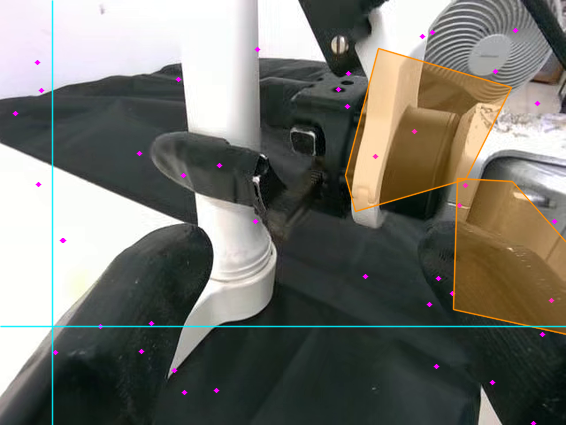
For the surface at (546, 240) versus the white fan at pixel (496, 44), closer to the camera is the surface at (546, 240).
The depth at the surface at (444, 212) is 14 centimetres.
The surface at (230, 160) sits 16 centimetres from the camera.
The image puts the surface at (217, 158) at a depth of 16 centimetres.
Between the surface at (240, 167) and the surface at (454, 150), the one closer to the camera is the surface at (454, 150).
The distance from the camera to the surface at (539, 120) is 12 centimetres.
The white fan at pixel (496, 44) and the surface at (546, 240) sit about 55 centimetres from each other.
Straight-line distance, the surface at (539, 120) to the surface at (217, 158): 12 centimetres.
